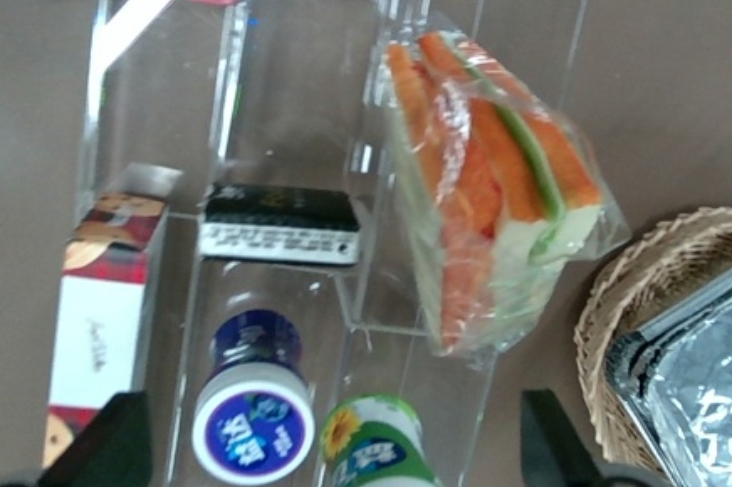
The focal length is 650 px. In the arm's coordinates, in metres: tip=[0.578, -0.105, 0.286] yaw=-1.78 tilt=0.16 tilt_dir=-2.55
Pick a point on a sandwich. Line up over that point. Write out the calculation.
Sandwich: pixel (492, 190)
Spot straight below the gripper: (324, 207)
Gap right in the picture ≈ 0.052 m
Gap up in the picture ≈ 0.035 m
Picture right, in the arm's axes = (cos(yaw), sin(yaw)) = (cos(-1.78), sin(-1.78)) = (-0.208, -0.978)
Picture up, in the arm's axes = (-sin(yaw), cos(yaw)) = (0.978, -0.208)
Move = gap right × picture right + gap up × picture up = 0.052 × (-0.208, -0.978) + 0.035 × (0.978, -0.208) = (0.023, -0.058) m
New position = tip + move = (0.578, -0.105) + (0.023, -0.058) = (0.601, -0.163) m
Length of the move = √(0.023² + (-0.058)²) = 0.062 m
Already lined up (within 0.02 m)? 0.062 ≥ 0.02, so no
